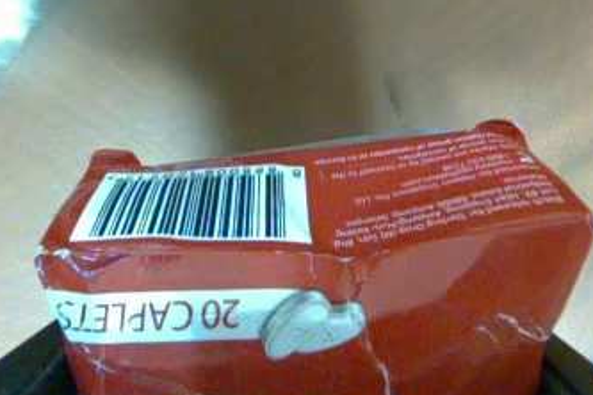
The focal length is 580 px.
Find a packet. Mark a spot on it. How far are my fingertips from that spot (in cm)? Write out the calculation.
Where the fingertips would meet: pixel (297, 344), depth ≈ 9.5 cm
Packet: pixel (307, 294), depth ≈ 6.4 cm
Forward = object depth - fingertip depth = 6.4 - 9.5 = -3.1 cm
Right of the fingertips ≈ 0.1 cm
Down from the fingertips ≈ -1.7 cm
Straight-line distance = sqrt(forward^2 + right^2 + down^2) = sqrt((-3.1)^2 + 0.1^2 + (-1.7)^2) = 3.5 cm
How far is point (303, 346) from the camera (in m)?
0.07
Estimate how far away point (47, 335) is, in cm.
7.6
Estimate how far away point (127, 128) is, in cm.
15.9
